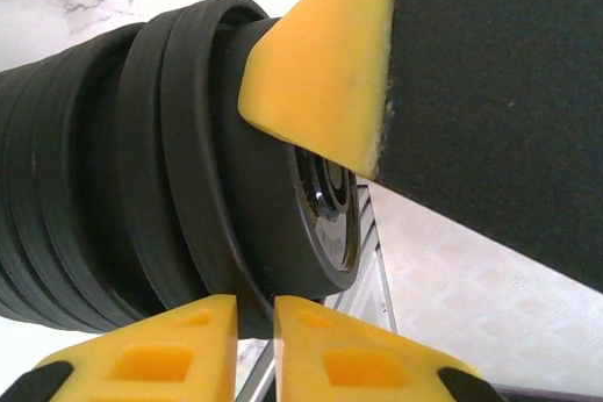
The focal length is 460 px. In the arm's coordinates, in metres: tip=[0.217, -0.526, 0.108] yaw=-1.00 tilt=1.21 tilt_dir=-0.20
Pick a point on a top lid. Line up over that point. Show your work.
Top lid: pixel (314, 249)
Going straight down, the gripper lands at: (154, 312)
Error right in the image ≈ -0.002 m
Error up in the image ≈ 0.014 m
Image right, in the arm's axes = (cos(yaw), sin(yaw)) = (cos(-1.00), sin(-1.00)) = (0.540, -0.841)
Image up, in the arm's axes = (-sin(yaw), cos(yaw)) = (0.841, 0.540)
Move = error right × image right + error up × image up = -0.002 × (0.540, -0.841) + 0.014 × (0.841, 0.540) = (0.011, 0.009) m
Target = tip + move = (0.217, -0.526) + (0.011, 0.009) = (0.228, -0.517) m
Length of the move = √(0.011² + 0.009²) = 0.014 m
Lined up already (within 0.02 m)? 0.014 < 0.02, so yes
